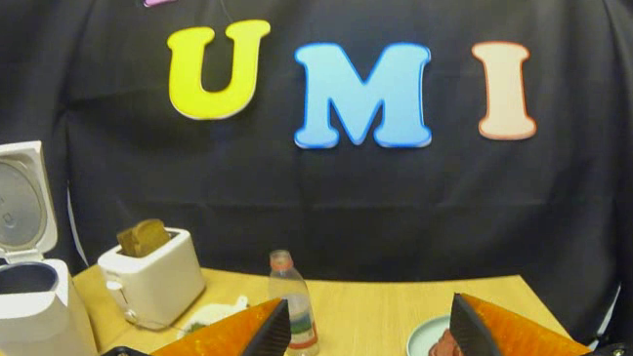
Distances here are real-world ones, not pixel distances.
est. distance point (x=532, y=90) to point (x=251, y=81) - 746 mm
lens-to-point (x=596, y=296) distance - 566 mm
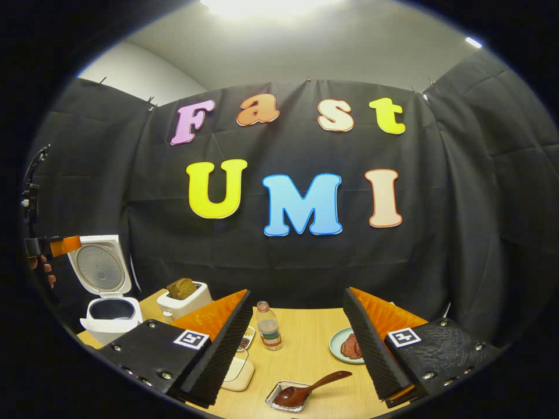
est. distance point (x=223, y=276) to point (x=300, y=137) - 851 mm
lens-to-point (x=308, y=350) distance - 410 mm
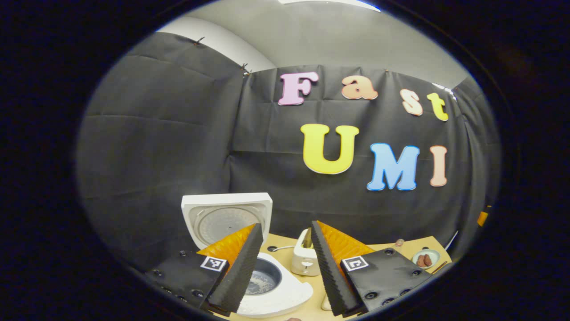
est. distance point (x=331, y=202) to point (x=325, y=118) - 603 mm
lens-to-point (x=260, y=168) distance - 951 mm
